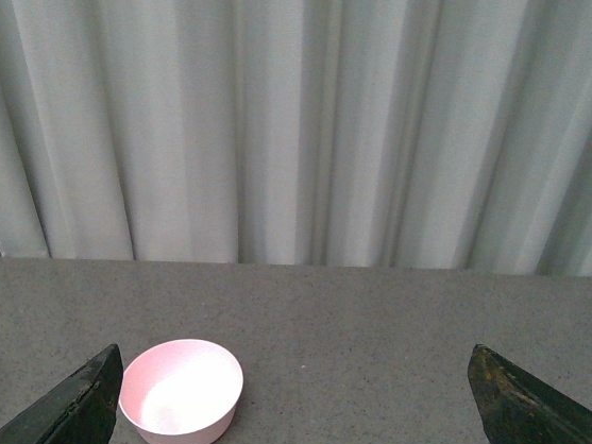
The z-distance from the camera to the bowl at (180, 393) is 46.0 cm.
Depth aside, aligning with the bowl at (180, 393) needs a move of 8.8 cm to the left and 28.7 cm down.
